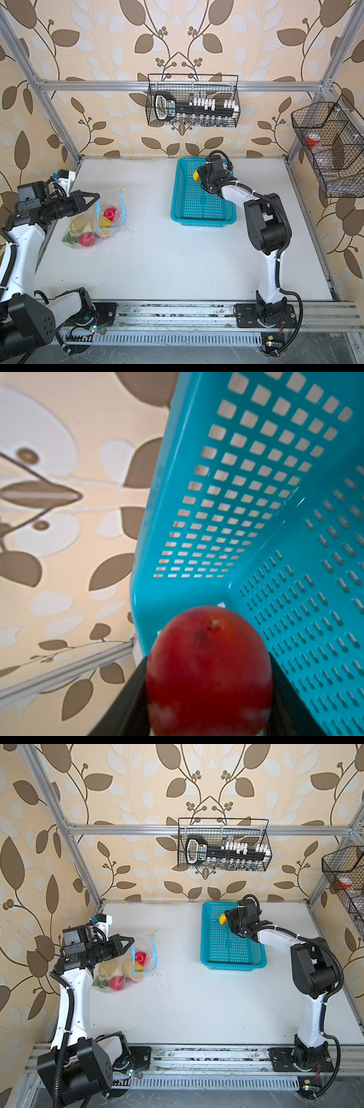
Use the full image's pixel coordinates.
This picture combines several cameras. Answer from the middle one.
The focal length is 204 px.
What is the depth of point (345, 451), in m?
0.130
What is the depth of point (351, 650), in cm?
14.2
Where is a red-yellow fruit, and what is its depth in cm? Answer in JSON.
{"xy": [209, 671], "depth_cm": 6.7}
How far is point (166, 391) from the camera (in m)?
0.222
